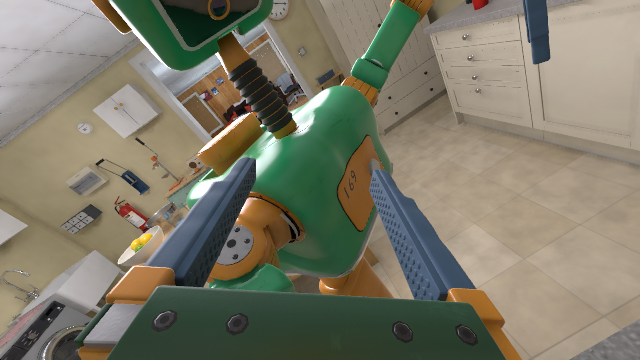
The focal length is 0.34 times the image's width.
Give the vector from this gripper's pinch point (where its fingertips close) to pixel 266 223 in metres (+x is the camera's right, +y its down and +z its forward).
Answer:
(-0.053, 0.050, 0.087)

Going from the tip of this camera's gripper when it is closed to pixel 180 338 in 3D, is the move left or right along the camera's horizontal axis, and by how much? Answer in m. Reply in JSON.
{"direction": "left", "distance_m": 0.024}

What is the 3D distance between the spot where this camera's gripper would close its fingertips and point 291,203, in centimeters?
9.6

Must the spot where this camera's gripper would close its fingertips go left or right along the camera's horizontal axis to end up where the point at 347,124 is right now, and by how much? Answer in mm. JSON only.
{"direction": "right", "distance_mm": 43}

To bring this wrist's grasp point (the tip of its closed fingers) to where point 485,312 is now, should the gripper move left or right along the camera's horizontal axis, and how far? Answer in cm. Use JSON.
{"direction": "right", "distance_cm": 5.3}

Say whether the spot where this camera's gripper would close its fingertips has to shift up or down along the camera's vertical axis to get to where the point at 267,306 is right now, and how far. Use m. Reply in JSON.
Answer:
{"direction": "down", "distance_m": 0.034}

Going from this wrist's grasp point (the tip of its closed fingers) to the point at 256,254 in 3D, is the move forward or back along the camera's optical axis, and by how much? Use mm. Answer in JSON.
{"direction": "forward", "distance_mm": 63}

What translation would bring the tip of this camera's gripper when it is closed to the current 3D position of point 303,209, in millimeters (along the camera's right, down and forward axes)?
(-14, 36, 92)

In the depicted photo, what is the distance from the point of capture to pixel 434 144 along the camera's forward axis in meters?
2.207

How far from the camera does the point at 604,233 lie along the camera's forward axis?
1.067 meters

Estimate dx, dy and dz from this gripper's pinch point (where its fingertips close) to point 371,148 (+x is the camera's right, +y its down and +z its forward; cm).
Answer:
(8.7, -4.7, 21.5)

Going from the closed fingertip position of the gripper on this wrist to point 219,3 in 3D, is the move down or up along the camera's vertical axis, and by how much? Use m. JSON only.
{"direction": "up", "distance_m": 0.163}

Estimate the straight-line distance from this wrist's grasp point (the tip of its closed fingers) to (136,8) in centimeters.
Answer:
19.4

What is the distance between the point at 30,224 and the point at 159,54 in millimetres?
4094

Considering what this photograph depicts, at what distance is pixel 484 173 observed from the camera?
1.661 m

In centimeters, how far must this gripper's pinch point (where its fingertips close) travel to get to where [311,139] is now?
13.8

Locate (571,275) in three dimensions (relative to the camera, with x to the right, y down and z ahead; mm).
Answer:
(1079, 410, 1022)

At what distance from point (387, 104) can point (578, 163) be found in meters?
1.669

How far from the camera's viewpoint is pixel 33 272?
8.267 ft

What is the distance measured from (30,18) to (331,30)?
205.5cm
